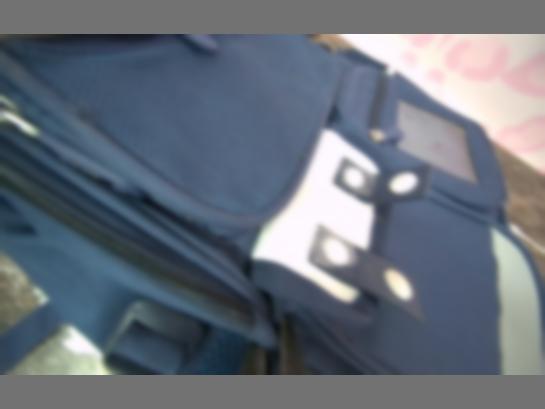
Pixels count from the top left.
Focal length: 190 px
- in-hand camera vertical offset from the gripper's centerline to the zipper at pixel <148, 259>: Up 0.043 m.
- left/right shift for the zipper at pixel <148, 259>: Left 0.040 m.
